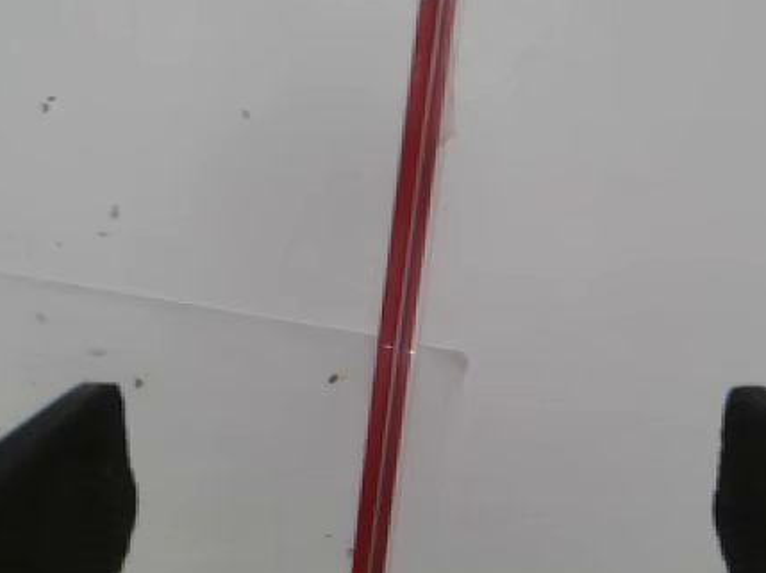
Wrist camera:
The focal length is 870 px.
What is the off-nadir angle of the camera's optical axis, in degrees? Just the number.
16
